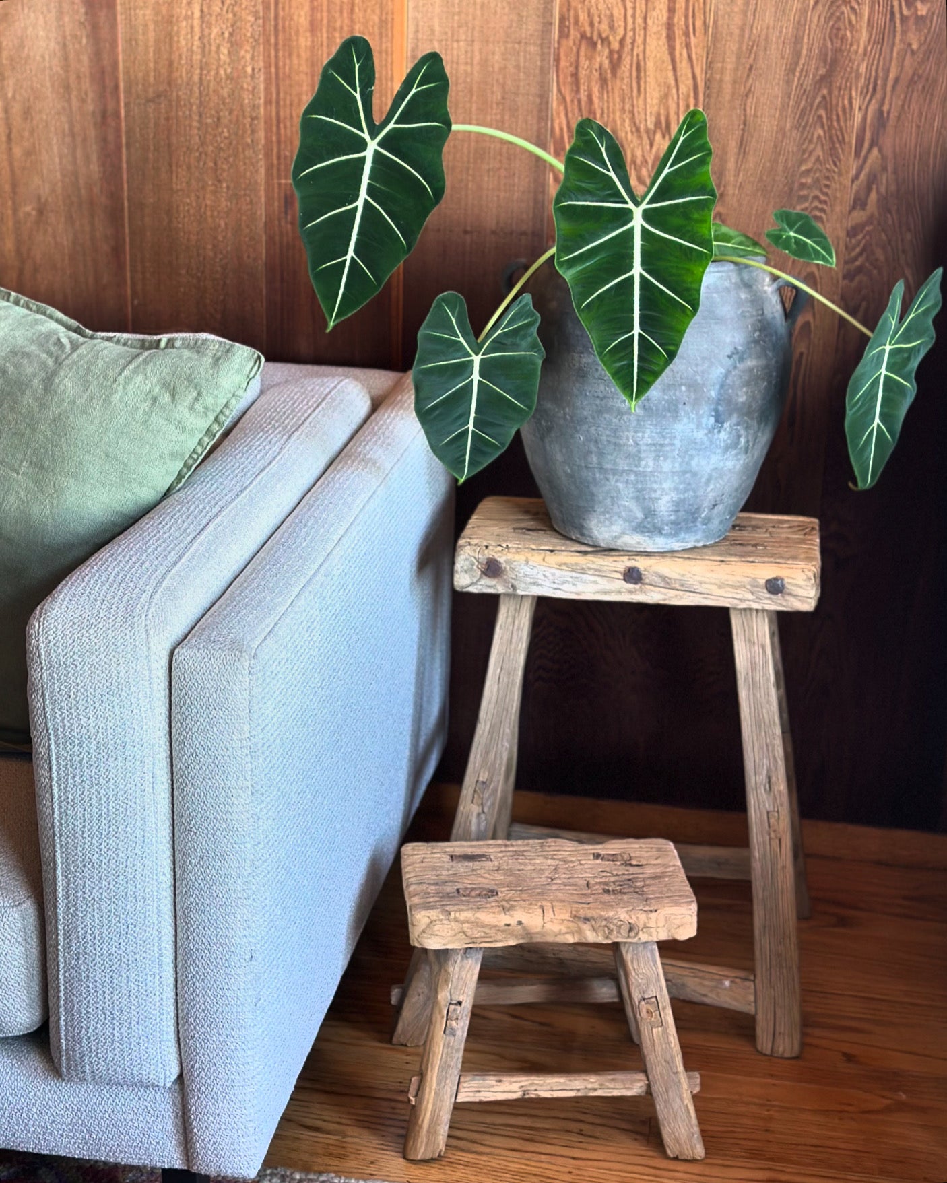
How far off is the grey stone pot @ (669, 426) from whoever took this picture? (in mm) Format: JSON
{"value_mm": 1926}
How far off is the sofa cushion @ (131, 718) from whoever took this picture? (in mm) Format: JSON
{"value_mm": 1614}
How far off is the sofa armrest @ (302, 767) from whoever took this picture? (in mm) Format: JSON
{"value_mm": 1733}
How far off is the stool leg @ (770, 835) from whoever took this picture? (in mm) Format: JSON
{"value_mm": 2031}
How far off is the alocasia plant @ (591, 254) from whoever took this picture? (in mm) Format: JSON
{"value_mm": 1726}
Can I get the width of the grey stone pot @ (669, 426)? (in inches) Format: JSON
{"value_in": 12.4}
